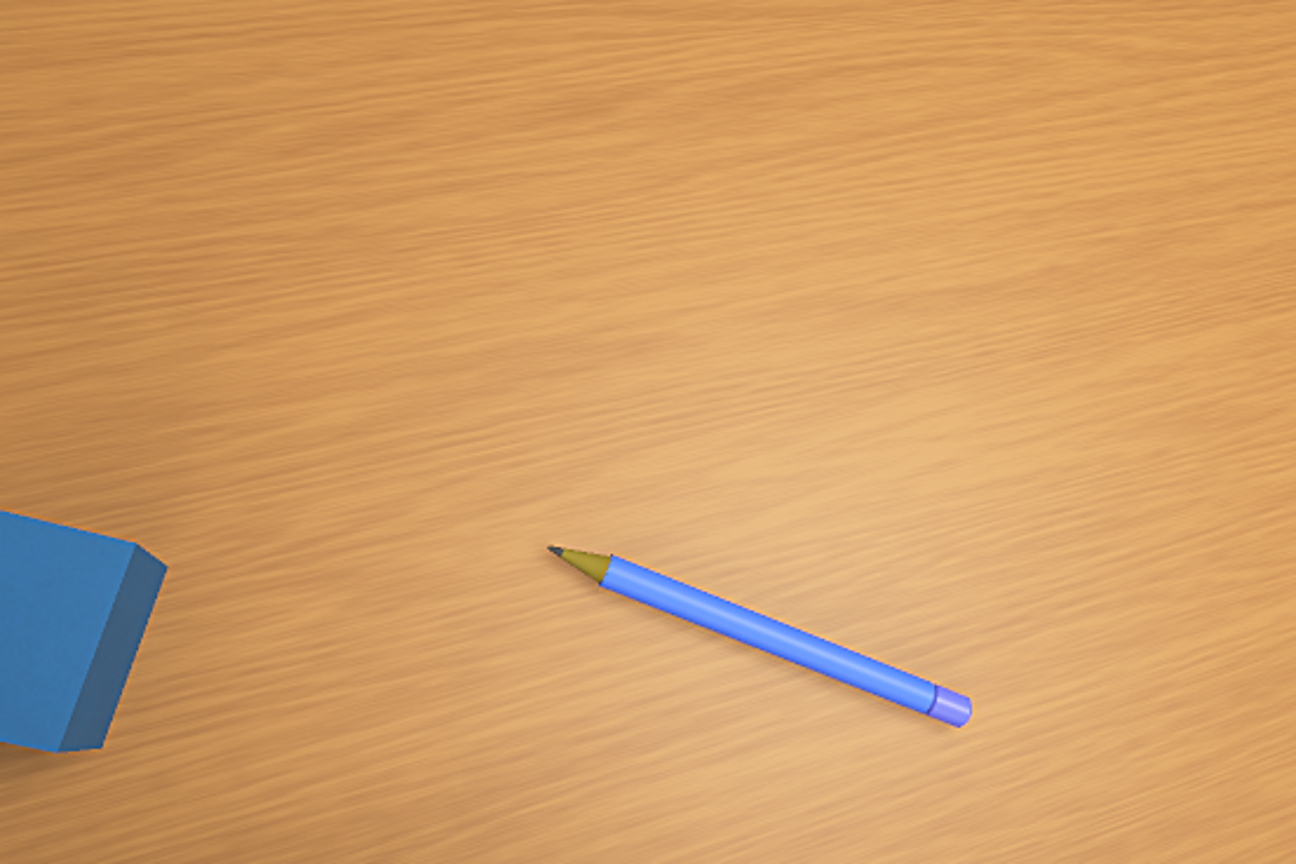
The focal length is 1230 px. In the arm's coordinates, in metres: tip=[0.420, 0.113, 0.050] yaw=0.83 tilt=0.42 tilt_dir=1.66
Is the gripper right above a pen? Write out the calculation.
Pen: at (771, 635)
Going straight down, the gripper lands at: (613, 854)
Gap right in the image ≈ 0.033 m
Gap up in the image ≈ 0.047 m
Image right, in the arm's axes = (cos(yaw), sin(yaw)) = (cos(0.83), sin(0.83)) = (0.675, 0.738)
Image up, in the arm's axes = (-sin(yaw), cos(yaw)) = (-0.738, 0.675)
Move = gap right × image right + gap up × image up = 0.033 × (0.675, 0.738) + 0.047 × (-0.738, 0.675) = (-0.012, 0.056) m
Goal = tip + move = (0.420, 0.113) + (-0.012, 0.056) = (0.408, 0.169) m
Distance to move = √((-0.012)² + 0.056²) = 0.057 m
Lined up (within 0.02 m)? 0.057 ≥ 0.02, so no
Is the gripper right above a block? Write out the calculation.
Block: at (66, 630)
Going straight down, the gripper lands at: (613, 854)
Gap right in the image ≈ -0.104 m
Gap up in the image ≈ 0.042 m
Image right, in the arm's axes = (cos(yaw), sin(yaw)) = (cos(0.83), sin(0.83)) = (0.675, 0.738)
Image up, in the arm's axes = (-sin(yaw), cos(yaw)) = (-0.738, 0.675)
Move = gap right × image right + gap up × image up = -0.104 × (0.675, 0.738) + 0.042 × (-0.738, 0.675) = (-0.101, -0.048) m
Goal = tip + move = (0.420, 0.113) + (-0.101, -0.048) = (0.319, 0.065) m
Distance to move = √((-0.101)² + (-0.048)²) = 0.112 m
Lined up (within 0.02 m)? 0.112 ≥ 0.02, so no
